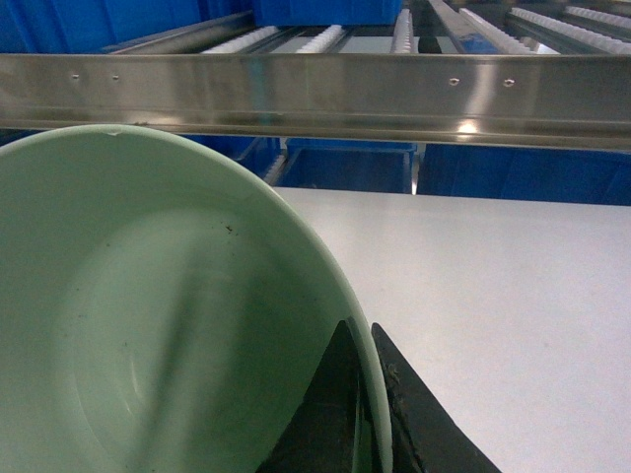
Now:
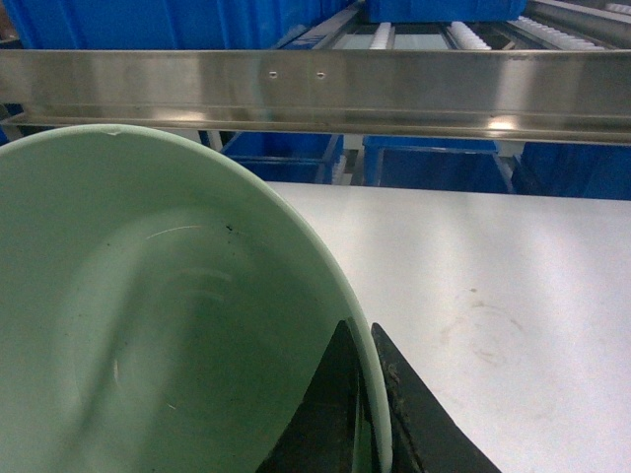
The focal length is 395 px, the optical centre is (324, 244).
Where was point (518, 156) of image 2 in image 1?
[422, 156]
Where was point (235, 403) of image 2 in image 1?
moved
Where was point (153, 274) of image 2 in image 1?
moved
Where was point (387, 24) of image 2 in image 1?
[273, 27]
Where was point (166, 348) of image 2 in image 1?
moved
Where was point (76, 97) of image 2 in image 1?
out of view
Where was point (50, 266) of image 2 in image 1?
moved
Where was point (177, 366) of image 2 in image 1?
moved
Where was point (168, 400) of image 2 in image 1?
moved
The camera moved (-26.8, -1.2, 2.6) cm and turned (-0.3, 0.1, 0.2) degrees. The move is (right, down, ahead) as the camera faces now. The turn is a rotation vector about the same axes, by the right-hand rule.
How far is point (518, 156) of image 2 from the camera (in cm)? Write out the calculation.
Match in image 1: (422, 156)
Lens distortion: small
Without the rotation = (422, 156) rotated by (0.3, -0.1, -0.2) degrees = (421, 154)
Shift in x = 421 − 518 = -97 px
Pixels from centre = 421 − 324 = 97 px
Depth = (focal length × move right − pixels from centre × move ahead) / shift = (395 × (-26.8) − 97 × 2.6) / (-97) = (-10586 − 252.2) / (-97) = -10838.2 / (-97) = 111.7 cm
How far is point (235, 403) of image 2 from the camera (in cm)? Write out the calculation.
Match in image 1: it moved, so can't triangulate
Depth ≈ 11.4 cm
